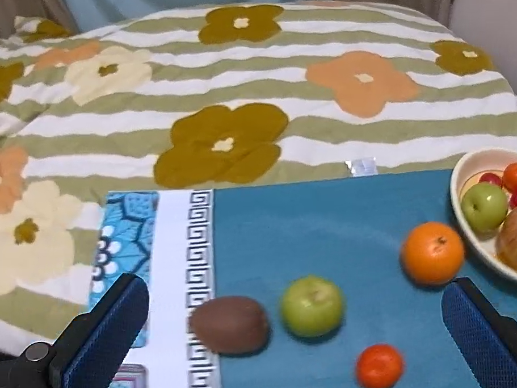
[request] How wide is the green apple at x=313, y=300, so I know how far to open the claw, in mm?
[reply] 49 mm
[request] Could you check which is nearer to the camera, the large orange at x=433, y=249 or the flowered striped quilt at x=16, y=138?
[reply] The large orange
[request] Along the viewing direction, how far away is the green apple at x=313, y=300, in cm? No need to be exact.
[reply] 26 cm
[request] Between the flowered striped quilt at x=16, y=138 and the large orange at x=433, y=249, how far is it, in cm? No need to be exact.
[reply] 96 cm
